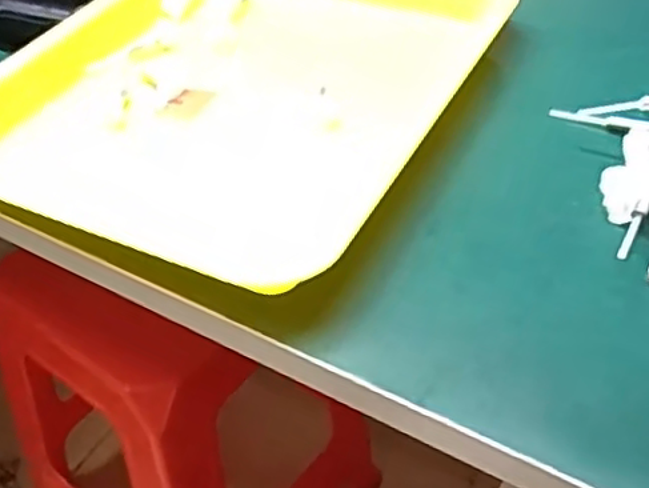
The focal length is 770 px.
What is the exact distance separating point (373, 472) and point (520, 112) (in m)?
0.71

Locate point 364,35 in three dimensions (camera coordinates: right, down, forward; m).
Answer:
(0.025, -0.136, 0.513)

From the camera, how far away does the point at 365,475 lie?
101.9cm

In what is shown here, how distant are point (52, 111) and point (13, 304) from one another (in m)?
0.33

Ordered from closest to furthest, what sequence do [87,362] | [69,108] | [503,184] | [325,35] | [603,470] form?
[603,470] < [503,184] < [69,108] < [325,35] < [87,362]

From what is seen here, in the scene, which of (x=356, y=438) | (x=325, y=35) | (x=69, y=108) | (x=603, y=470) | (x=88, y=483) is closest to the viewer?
(x=603, y=470)

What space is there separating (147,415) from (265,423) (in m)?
0.29

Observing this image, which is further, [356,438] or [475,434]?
[356,438]

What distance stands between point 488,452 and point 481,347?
0.05 m

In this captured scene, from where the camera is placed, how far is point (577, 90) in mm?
480

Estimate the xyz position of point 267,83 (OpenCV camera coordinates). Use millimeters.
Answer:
(-36, -100, 484)

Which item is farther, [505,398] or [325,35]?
[325,35]

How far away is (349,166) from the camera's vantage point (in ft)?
1.43

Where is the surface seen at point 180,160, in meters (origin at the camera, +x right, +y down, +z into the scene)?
(-0.083, -0.048, 0.442)

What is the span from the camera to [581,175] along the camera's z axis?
420 millimetres

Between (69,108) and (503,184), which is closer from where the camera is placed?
(503,184)

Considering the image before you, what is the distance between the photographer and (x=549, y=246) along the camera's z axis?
1.246 feet

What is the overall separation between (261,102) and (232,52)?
6.6cm

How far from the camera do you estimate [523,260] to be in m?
0.37

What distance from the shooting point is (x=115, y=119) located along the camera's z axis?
45.8 cm

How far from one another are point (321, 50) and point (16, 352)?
1.563ft

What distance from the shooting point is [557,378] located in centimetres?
32.3

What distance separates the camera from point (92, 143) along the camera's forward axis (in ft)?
1.45
